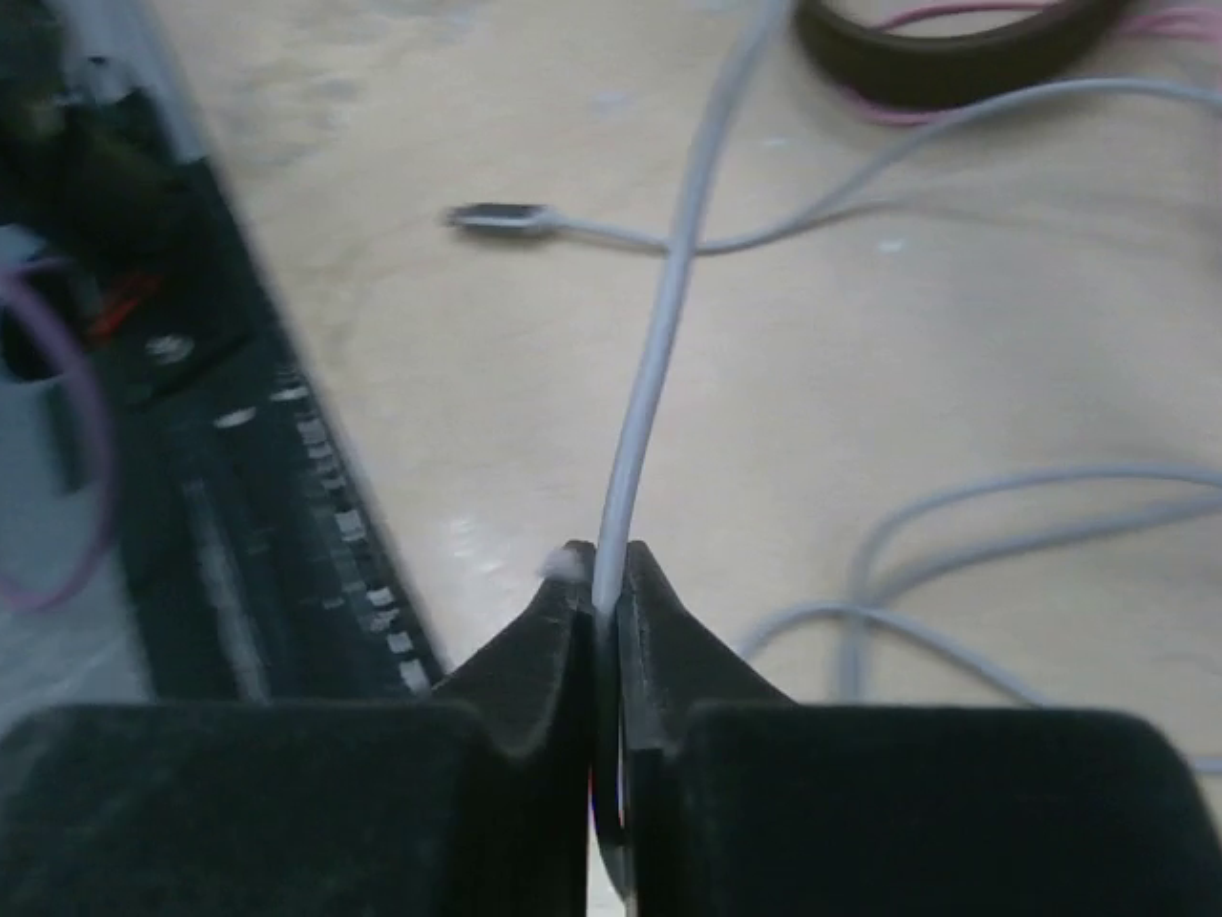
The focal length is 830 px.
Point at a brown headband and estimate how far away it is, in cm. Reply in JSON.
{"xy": [917, 75], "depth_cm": 31.2}
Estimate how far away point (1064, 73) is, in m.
0.31
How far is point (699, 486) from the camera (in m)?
0.31
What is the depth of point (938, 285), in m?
0.31
